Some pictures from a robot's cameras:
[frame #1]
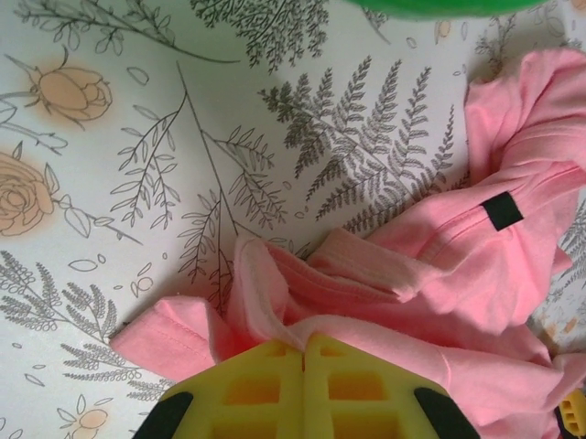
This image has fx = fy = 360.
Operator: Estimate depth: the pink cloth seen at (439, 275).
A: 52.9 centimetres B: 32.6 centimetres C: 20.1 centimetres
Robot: C
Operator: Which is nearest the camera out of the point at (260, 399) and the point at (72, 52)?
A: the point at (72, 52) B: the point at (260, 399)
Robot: B
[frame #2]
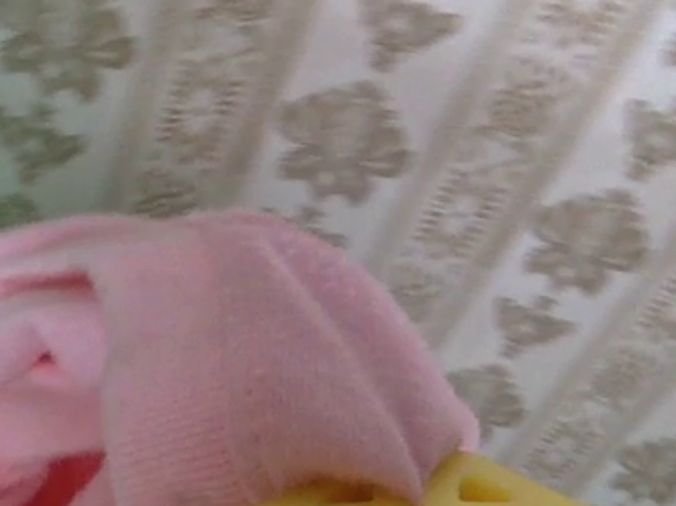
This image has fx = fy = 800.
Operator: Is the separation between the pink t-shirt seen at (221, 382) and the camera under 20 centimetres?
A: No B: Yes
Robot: B
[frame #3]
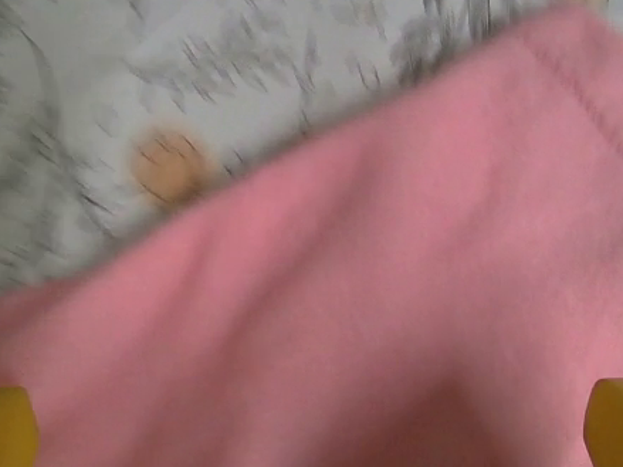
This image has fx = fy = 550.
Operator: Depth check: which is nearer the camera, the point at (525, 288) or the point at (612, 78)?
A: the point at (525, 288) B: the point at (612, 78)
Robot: A
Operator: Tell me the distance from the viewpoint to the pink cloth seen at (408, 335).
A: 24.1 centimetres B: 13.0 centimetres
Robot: B
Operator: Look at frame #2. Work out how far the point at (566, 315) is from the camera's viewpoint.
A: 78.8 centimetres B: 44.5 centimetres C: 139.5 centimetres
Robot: B
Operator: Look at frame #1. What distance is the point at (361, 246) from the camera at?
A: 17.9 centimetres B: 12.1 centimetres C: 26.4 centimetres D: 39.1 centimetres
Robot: A
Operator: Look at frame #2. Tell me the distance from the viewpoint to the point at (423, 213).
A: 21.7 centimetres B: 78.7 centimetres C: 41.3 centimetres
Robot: C
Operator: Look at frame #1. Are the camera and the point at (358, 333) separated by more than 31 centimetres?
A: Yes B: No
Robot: B
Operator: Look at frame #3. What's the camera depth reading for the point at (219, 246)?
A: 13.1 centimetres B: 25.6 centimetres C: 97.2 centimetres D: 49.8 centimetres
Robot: A
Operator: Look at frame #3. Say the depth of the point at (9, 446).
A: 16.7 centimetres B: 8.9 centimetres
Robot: B
